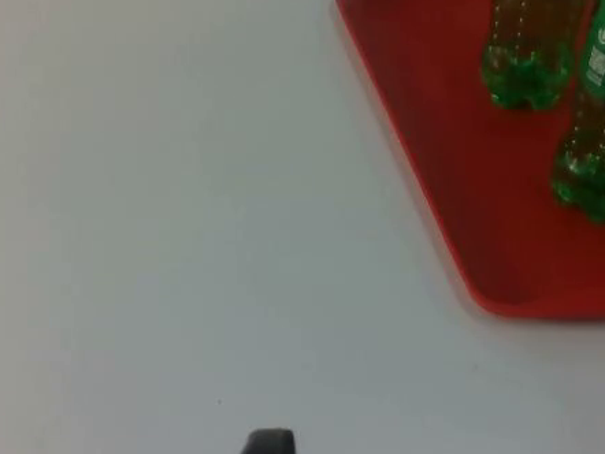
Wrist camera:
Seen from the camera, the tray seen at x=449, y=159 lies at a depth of 56 cm.
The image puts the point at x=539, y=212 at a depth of 52 cm.
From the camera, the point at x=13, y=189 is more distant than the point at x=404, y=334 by 9 cm.
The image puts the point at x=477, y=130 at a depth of 58 cm.
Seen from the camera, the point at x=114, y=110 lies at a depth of 61 cm.
